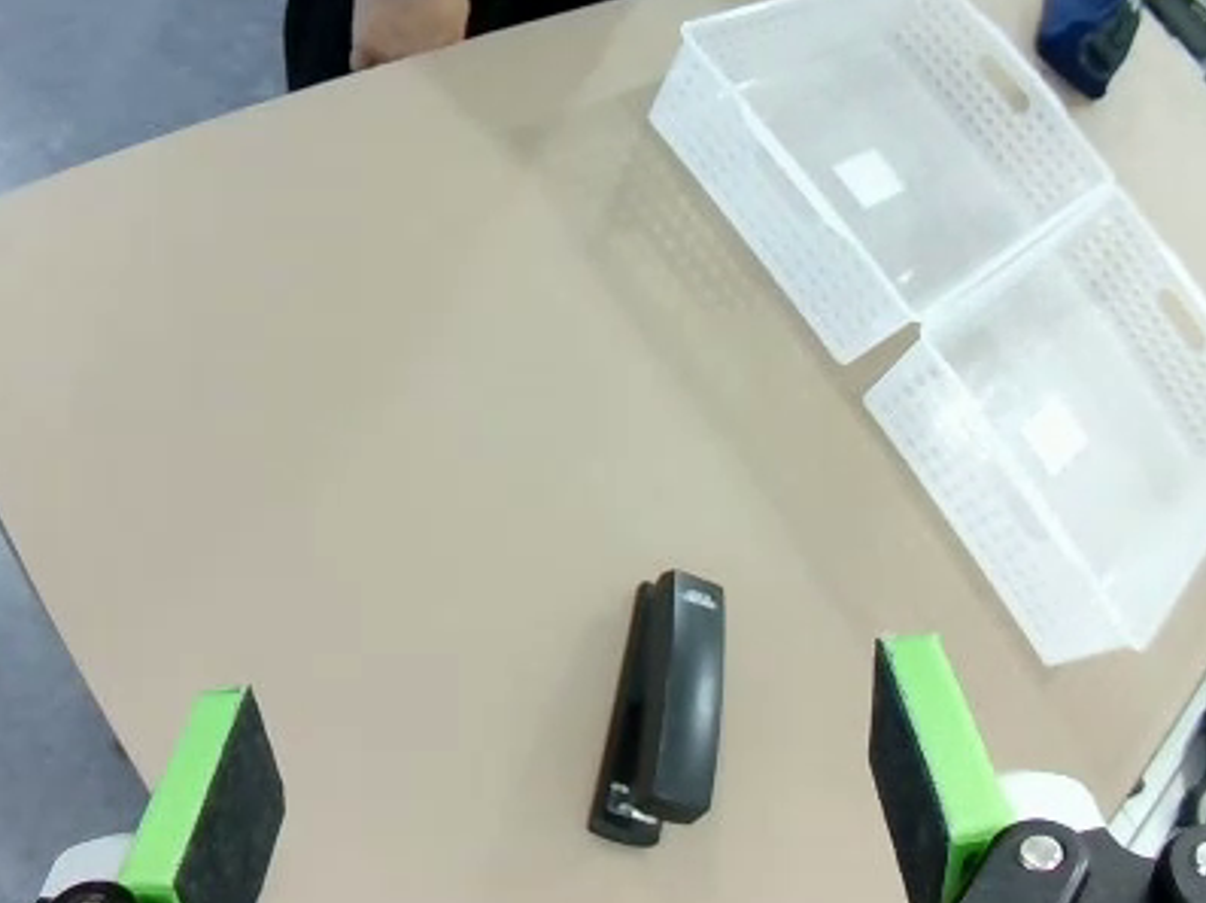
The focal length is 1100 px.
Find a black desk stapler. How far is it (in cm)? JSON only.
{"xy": [669, 703], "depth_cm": 43.4}
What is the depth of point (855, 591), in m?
0.546
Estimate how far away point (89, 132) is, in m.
1.591
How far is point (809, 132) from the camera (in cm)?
69.7
